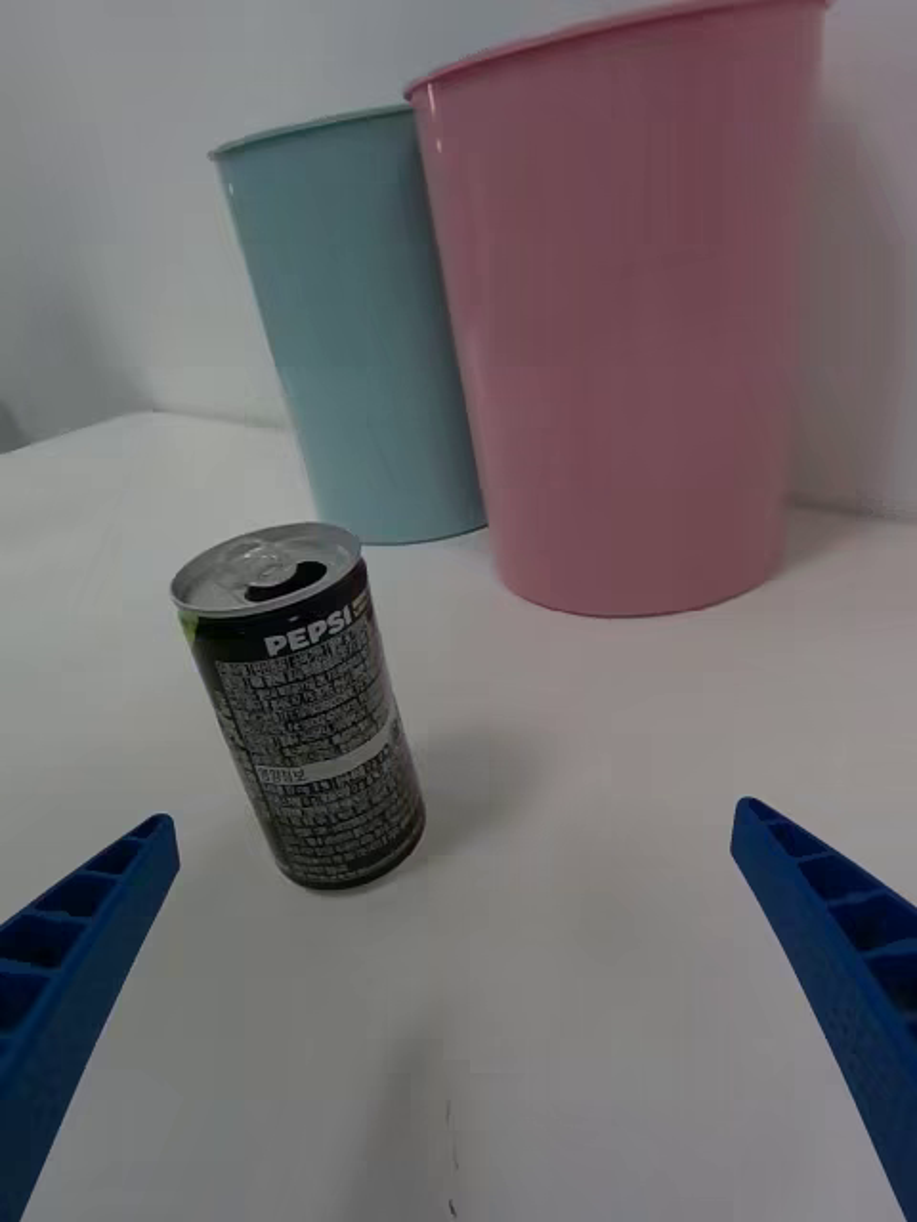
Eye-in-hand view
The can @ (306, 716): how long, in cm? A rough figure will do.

11cm

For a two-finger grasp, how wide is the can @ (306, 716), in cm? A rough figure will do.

5cm

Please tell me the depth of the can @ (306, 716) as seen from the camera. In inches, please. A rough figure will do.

8in

